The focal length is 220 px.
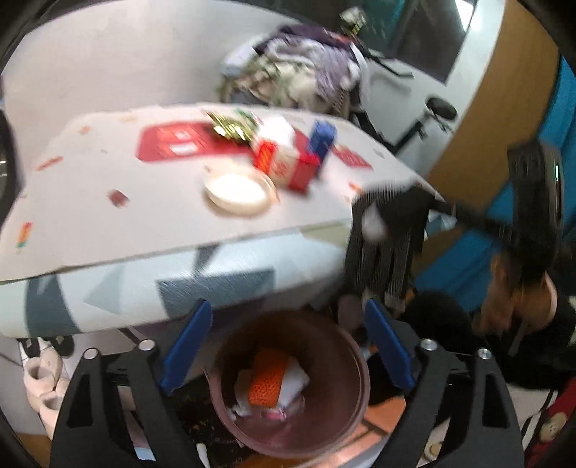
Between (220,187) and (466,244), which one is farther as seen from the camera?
(466,244)

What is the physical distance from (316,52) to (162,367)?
3.834 feet

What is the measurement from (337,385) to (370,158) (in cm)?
55.2

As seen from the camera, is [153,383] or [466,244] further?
[466,244]

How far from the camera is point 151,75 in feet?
2.400

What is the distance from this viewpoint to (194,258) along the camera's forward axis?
0.677 ft

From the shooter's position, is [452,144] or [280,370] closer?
[280,370]

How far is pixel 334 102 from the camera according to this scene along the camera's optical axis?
92.5 centimetres

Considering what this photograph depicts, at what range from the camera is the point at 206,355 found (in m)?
0.545

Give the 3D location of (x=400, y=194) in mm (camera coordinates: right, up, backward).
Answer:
(101, 40, -176)

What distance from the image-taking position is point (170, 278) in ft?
0.607

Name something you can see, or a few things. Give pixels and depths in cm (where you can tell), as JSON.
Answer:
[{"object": "orange foam net", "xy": [268, 378]}, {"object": "brown trash bin", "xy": [346, 407], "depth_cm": 31.1}]

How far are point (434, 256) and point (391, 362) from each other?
3.553ft

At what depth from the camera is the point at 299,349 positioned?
44.0 cm

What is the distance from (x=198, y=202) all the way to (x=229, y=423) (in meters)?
0.298

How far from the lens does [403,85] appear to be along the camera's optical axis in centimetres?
112.0

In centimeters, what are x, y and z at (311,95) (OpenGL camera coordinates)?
(10.7, 62.4, -81.6)

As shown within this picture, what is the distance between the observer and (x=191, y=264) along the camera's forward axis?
7.91 inches
